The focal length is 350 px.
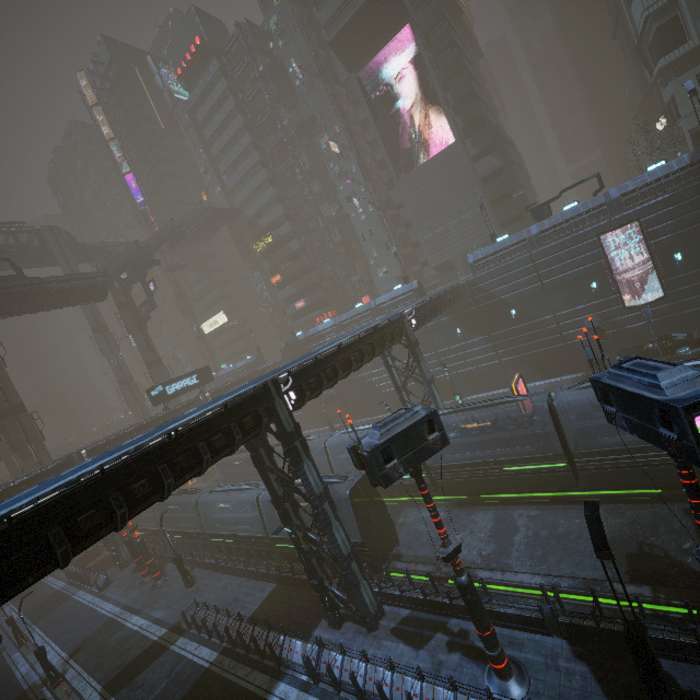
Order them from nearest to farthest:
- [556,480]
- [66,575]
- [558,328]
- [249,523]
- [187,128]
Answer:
[556,480] < [249,523] < [558,328] < [66,575] < [187,128]

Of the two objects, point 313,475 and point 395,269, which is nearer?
point 313,475

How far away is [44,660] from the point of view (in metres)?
20.8

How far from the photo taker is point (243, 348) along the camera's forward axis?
253ft

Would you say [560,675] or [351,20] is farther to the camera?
[351,20]

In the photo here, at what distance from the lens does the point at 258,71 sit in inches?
2061

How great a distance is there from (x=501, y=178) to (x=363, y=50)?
23392 millimetres

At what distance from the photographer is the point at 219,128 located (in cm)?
5853

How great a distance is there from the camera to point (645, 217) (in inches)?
1055

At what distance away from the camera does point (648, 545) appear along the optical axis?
15.0m

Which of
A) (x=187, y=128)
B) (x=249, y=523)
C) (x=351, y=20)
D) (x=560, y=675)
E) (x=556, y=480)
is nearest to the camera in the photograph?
(x=560, y=675)

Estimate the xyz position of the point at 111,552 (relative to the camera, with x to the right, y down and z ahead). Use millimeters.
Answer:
(-23770, 20180, 34812)

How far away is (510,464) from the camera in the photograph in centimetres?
1983

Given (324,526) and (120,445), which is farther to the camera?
(324,526)

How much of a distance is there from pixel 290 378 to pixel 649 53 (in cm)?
5886

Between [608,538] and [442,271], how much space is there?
3729 centimetres

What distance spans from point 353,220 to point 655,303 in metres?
38.4

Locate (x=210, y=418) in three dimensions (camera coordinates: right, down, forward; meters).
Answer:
(-4.69, 2.30, 11.77)

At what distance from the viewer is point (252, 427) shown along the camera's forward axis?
1342cm

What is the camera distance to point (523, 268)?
32031mm

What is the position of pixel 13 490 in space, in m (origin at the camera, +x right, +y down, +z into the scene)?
(-27.85, 11.64, 28.98)

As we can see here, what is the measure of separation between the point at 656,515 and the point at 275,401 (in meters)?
18.3

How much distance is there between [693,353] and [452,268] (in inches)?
1041
